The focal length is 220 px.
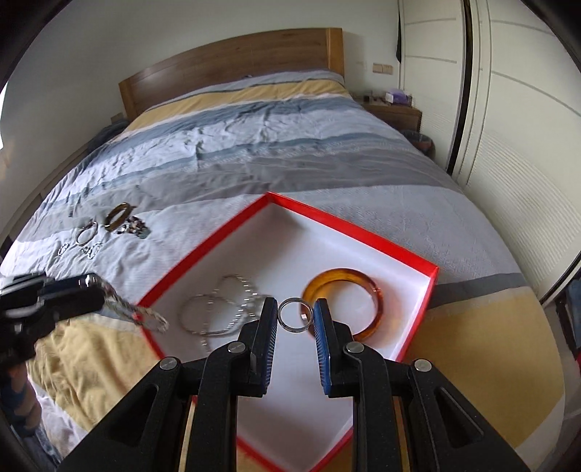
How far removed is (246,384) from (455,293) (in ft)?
0.711

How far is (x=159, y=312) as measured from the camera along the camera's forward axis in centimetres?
18.8

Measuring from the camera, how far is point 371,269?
21.7 centimetres

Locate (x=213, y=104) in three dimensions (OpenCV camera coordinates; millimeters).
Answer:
(-466, -811, 1023)

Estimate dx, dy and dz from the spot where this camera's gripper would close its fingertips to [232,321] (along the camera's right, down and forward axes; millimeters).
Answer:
(-60, 33, 66)

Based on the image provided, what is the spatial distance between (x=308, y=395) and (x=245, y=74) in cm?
179.3

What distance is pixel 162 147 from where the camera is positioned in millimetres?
632

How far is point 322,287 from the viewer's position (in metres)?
0.205

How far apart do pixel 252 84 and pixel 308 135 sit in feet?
3.110

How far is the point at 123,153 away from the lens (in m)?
0.728

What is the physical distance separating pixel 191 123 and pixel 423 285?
3.379 ft

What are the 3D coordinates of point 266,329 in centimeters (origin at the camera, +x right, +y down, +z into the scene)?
(-1.3, 3.5, 9.1)

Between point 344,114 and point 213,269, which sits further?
point 344,114

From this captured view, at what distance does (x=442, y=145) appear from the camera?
3.441 ft

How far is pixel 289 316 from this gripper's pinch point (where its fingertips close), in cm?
6.9

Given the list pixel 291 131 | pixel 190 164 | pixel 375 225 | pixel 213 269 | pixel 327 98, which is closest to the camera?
pixel 213 269

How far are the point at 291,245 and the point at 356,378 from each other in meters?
0.190

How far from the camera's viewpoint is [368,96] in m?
1.359

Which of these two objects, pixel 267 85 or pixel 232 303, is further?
pixel 267 85

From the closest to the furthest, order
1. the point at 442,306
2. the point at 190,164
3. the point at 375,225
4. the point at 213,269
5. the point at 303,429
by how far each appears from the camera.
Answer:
the point at 303,429 → the point at 442,306 → the point at 213,269 → the point at 375,225 → the point at 190,164

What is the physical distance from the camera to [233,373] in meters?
0.067

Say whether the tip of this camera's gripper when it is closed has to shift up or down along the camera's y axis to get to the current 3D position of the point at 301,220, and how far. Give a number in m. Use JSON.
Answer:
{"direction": "up", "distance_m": 0.067}

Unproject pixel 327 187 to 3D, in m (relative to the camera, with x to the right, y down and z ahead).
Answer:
(0.047, -0.089, 0.322)

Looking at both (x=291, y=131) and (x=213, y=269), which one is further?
(x=291, y=131)

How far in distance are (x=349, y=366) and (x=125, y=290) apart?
282 mm

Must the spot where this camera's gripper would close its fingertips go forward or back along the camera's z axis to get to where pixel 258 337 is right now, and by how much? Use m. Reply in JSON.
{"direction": "back", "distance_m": 0.042}

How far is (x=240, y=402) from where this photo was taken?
146 mm
